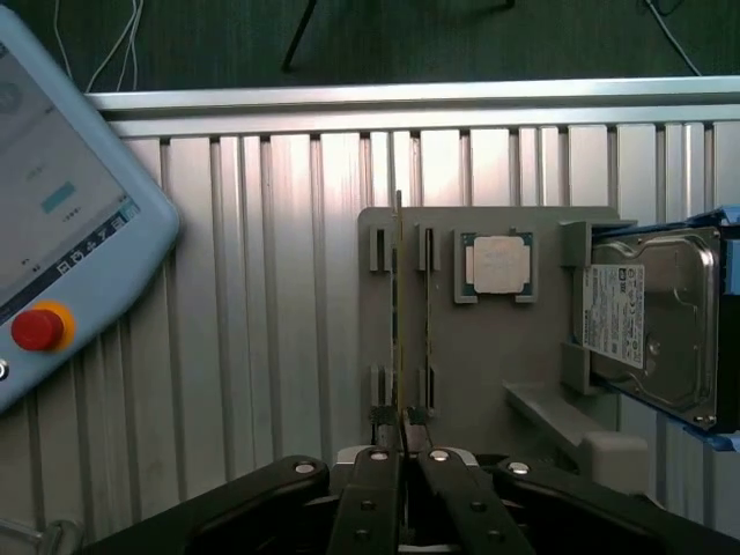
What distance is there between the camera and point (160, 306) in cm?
36.4

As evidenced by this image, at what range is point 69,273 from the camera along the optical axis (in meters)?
0.33

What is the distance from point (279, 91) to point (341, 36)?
37.15 inches

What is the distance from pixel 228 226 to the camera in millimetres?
364

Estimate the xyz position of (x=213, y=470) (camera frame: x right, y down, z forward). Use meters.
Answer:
(-0.127, 0.153, 0.370)

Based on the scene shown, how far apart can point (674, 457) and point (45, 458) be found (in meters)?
0.52

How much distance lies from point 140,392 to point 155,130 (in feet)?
0.69

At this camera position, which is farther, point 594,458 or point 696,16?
point 696,16

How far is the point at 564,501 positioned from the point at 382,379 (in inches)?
10.70

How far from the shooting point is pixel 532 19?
1.18 m

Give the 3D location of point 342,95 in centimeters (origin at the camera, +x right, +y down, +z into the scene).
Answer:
(-2.1, -15.0, 36.2)

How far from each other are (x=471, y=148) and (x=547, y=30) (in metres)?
1.05

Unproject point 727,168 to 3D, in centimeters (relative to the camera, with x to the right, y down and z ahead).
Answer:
(29.4, -9.4, 36.8)

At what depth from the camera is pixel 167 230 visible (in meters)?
0.33

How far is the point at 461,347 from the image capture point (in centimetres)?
36.1

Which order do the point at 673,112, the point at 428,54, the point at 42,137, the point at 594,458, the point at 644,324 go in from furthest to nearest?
1. the point at 428,54
2. the point at 673,112
3. the point at 42,137
4. the point at 644,324
5. the point at 594,458

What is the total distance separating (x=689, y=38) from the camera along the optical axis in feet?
3.95

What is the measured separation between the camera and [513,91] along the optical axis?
0.36 m

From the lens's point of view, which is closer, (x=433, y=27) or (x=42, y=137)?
(x=42, y=137)

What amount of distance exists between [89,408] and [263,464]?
14.8 cm

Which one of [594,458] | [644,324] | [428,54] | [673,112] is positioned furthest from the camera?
[428,54]

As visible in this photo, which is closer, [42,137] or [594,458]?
[594,458]

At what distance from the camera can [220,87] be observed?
1.17 metres
